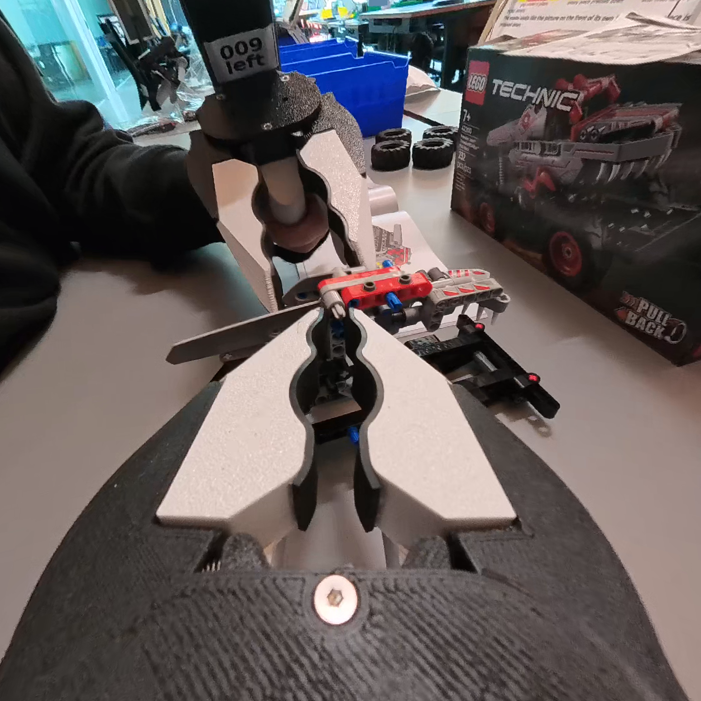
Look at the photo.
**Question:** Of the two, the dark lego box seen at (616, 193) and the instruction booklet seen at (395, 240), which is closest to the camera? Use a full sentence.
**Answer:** Looking at the dark lego box seen at (616, 193) and the instruction booklet seen at (395, 240), the camera sits closer to the dark lego box.

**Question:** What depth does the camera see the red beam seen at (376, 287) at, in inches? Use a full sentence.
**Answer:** Along the camera's viewing axis, the red beam seen at (376, 287) is 6.1 inches out.

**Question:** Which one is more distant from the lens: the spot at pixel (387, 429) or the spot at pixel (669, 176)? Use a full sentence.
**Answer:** Of the spot at pixel (387, 429) and the spot at pixel (669, 176), the one sitting further away is the spot at pixel (669, 176).

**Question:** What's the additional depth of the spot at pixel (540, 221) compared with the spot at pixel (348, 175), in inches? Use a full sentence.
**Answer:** Measured from the camera, the spot at pixel (540, 221) sits behind the spot at pixel (348, 175) by 4.0 inches.

